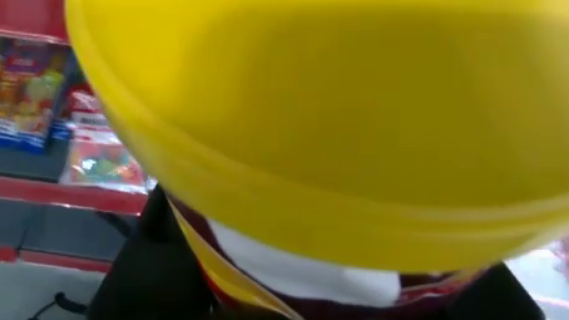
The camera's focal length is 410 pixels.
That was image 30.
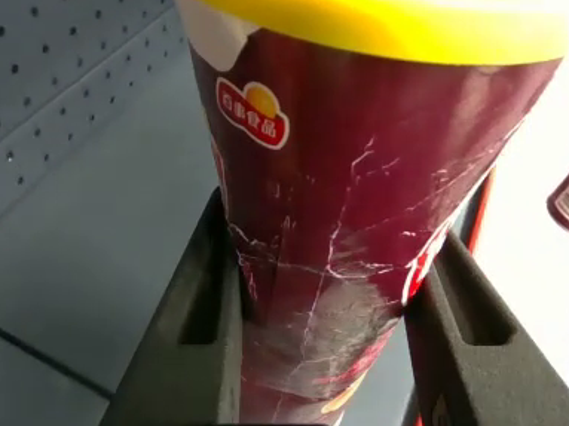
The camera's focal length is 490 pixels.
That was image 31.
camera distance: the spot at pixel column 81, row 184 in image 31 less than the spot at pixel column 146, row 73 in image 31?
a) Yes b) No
a
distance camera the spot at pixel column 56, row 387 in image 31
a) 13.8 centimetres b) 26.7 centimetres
b
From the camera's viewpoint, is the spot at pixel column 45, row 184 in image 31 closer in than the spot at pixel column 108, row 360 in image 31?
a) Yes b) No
b
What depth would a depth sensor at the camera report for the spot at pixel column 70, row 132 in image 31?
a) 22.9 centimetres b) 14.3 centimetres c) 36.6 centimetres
c
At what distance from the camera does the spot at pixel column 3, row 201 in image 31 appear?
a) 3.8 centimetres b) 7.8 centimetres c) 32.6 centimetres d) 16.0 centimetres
c
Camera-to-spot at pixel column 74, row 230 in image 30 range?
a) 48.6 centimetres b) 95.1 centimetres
b
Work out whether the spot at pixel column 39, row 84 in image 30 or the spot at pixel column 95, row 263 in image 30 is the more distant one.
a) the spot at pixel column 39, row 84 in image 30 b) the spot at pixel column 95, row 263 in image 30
b
